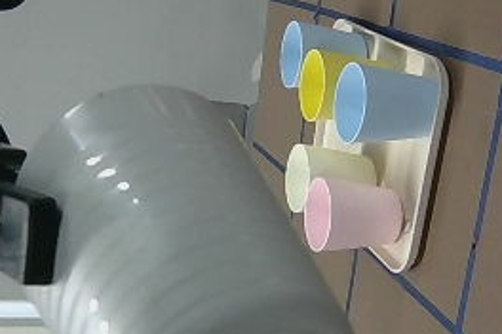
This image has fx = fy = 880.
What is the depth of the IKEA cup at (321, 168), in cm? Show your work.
Real size ≈ 8.5 cm
Edge pixels: (286, 182), (359, 155)
Size in pixels = sqrt((359 - 286)^2 + (182 - 155)^2) = 78 px
Distance = focal length * real size / size in pixels = 880 * 8.5 / 78 = 95.9 cm
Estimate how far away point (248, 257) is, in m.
0.225
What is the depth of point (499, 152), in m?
0.728
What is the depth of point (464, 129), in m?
0.786
